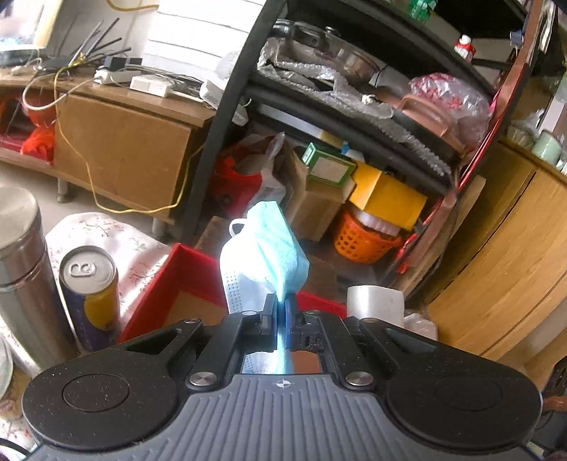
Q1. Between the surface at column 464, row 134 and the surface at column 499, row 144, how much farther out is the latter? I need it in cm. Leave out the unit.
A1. 16.1

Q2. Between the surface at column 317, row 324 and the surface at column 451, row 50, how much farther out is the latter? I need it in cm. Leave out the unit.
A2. 25.0

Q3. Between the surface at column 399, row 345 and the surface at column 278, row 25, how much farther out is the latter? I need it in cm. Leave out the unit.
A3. 30.2

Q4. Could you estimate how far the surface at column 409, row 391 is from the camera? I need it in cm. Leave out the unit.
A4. 5.1

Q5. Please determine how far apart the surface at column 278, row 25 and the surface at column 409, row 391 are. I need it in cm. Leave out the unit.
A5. 55.3

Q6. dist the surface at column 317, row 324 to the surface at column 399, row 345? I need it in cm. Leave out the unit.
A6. 3.4

